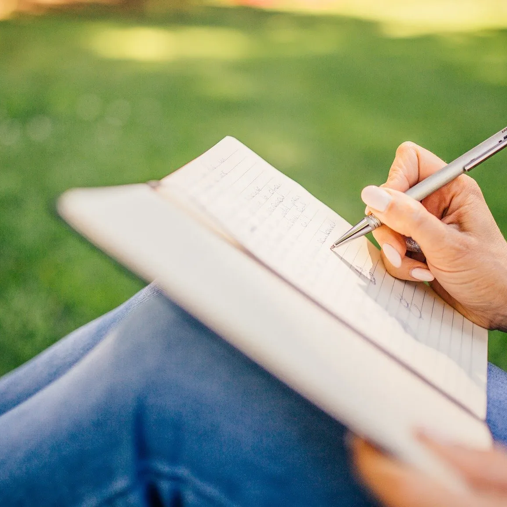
Q: Looking at this photo, what's the depth of the lined paper near (334,271)? Use a full sentence.
A: Looking through the camera, the lined paper near (334,271) is about 0.320 m away.
Q: the depth at the pen clip near (499,144)? Use a full sentence.
A: The range from the camera to the pen clip near (499,144) is 0.379 m.
Q: How far is the spot at (295,420) from me, looking through this camera? Use a full sentence.
A: From where the picture was taken, the spot at (295,420) is about 0.291 m away.
Q: I want the depth gap: how far behind the spot at (255,324) is the silver pen near (443,178)? Use a full sentence.
A: Relative to the spot at (255,324), the silver pen near (443,178) is further back by 0.131 m.
Q: depth from camera for the open notebook near (299,295)
Use a full sentence.
A: The depth of the open notebook near (299,295) is 0.279 m.
